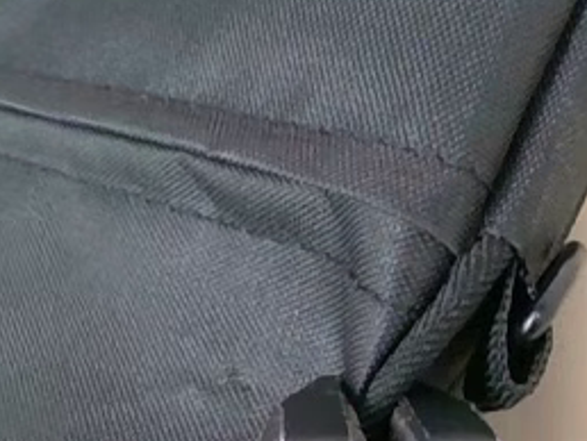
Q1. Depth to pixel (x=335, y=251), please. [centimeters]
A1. 10.3 centimeters

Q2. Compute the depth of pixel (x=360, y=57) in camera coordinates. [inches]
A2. 4.6 inches

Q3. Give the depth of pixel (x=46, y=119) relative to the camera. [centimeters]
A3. 14.5 centimeters

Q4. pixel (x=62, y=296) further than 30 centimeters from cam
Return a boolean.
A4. False

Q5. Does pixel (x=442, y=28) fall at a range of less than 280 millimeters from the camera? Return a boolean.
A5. True

